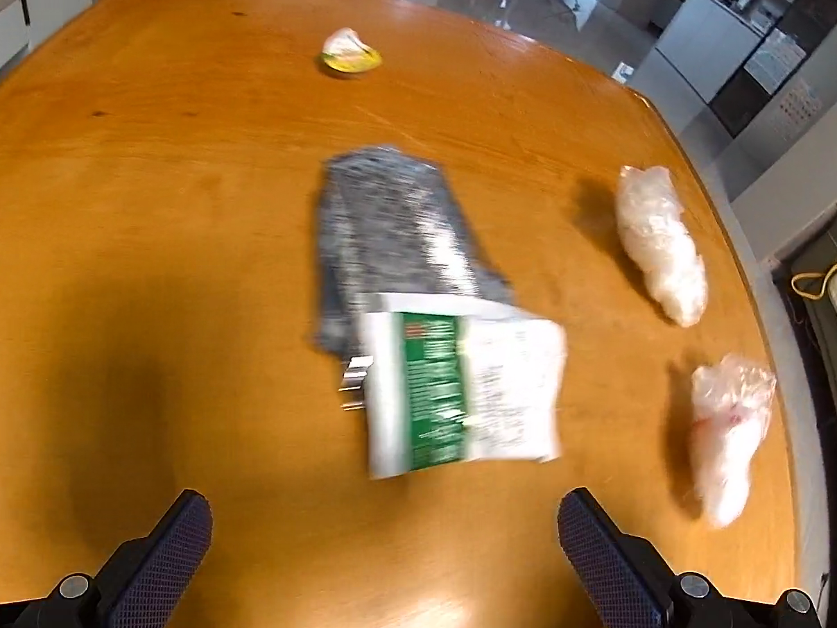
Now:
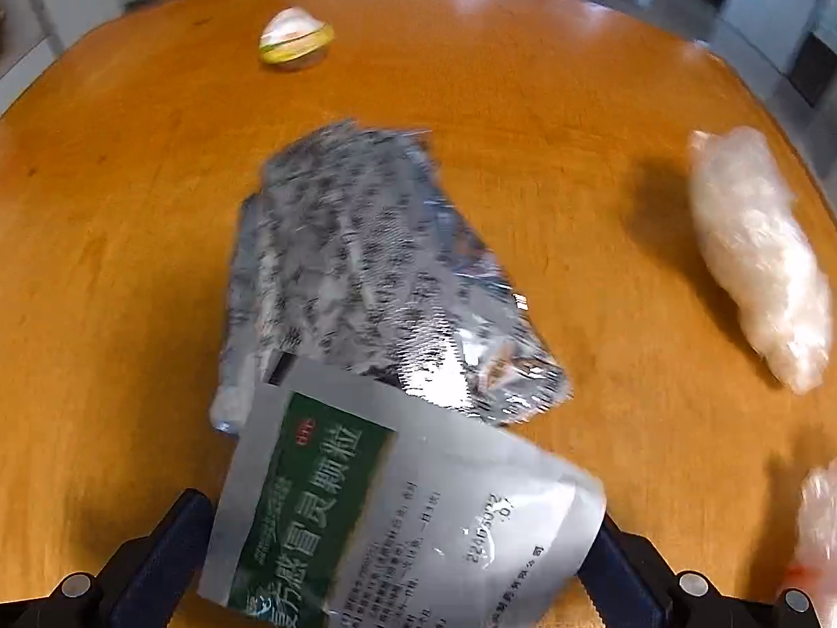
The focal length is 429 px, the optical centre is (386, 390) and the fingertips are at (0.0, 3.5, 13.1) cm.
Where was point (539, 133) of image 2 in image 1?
[518, 155]
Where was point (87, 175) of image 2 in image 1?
[174, 125]
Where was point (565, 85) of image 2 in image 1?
[535, 121]
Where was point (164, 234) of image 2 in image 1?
[280, 184]
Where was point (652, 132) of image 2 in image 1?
[594, 161]
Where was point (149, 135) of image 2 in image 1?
[231, 104]
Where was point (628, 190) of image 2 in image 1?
[576, 199]
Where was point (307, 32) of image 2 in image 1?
[356, 51]
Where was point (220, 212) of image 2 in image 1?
[323, 176]
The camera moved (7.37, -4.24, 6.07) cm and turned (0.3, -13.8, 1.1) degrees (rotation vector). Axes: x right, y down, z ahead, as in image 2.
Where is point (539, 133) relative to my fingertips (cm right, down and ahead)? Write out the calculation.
Match in image 1: (518, 155)
Lens distortion: large, but it has little effect on this depth
Without the rotation = (518, 155) rotated by (-0.3, 13.8, -1.1) degrees = (637, 128)
Shift in x = 637 - 539 = 98 px
Pixels from centre = 637 - 386 = 251 px
Depth = (focal length × move right - pixels from centre × move ahead) / shift = (429 × 7.37 - 251 × 6.07) / 98 = (3161.73 - 1523.57) / 98 = 1638.16 / 98 = 16.7 cm
Right of the camera ≈ 7.2 cm
Down from the camera ≈ -12.1 cm
Offset = (right, down, depth) - fingertips = (7.2, -12.1, 16.7) - (0.0, 3.5, 13.1) = (7.2, -15.6, 3.6) cm
Would closing now pinch that exact spot? no
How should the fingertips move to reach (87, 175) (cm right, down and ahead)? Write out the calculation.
Match in image 1: (174, 125)
Lens distortion: too large to triangulate
Depth by eye ≈ 15.3 cm
Right of the camera ≈ -14.8 cm
Down from the camera ≈ -10.6 cm
Offset = (right, down, depth) - fingertips = (-14.8, -10.6, 15.3) - (0.0, 3.5, 13.1) = (-14.8, -14.1, 2.2) cm
Would closing now pinch that exact spot? no
